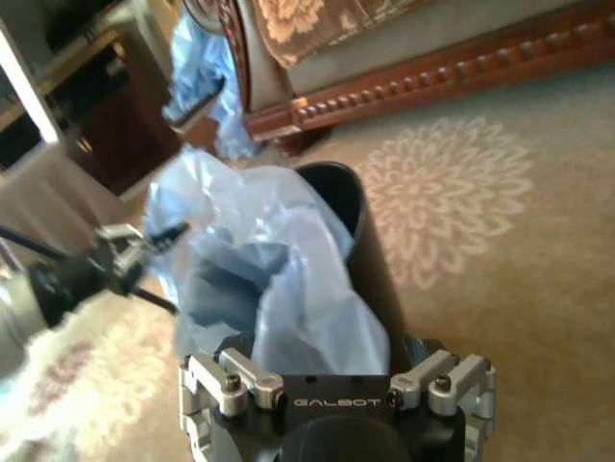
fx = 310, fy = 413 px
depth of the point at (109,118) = 2259 mm
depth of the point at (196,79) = 1513 mm
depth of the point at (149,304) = 971 mm
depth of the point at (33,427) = 851 mm
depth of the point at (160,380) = 718 mm
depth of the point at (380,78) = 784 mm
